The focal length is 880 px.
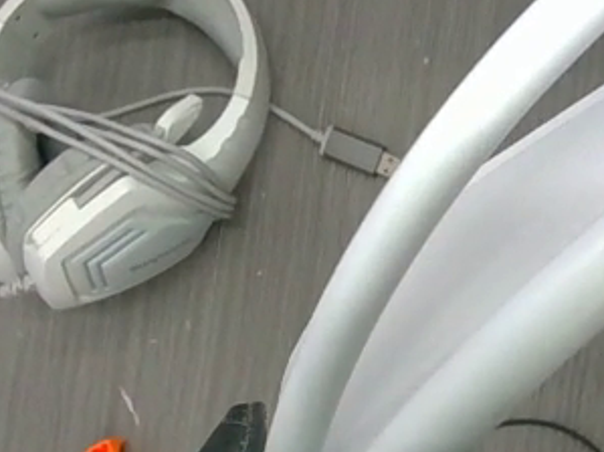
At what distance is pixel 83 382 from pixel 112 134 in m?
0.17

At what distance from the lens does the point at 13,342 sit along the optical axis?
1.826 ft

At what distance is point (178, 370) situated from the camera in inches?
20.00

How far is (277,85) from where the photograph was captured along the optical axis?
1.698ft

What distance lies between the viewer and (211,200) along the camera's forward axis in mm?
455

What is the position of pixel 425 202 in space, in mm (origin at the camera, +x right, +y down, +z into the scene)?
(12, -2, 87)

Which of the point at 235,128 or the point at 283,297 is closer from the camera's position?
the point at 235,128

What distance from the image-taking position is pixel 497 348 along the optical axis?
0.07 m

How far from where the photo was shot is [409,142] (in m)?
0.48

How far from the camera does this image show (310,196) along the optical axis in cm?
49.7

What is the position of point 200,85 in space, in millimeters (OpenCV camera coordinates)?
(-61, -83, 537)

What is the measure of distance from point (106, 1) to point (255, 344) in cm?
22.3

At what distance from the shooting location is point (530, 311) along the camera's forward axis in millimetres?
71

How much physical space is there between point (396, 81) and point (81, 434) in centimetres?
28.1

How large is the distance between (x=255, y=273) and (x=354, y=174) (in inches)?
3.13

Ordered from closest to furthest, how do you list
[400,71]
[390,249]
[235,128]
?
1. [390,249]
2. [235,128]
3. [400,71]

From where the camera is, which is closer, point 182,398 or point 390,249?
point 390,249

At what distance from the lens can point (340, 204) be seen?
1.603 ft

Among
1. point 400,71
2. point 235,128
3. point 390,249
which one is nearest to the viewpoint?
point 390,249

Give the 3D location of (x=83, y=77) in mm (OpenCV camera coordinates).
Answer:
(-139, -94, 571)

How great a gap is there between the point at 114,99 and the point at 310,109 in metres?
0.14
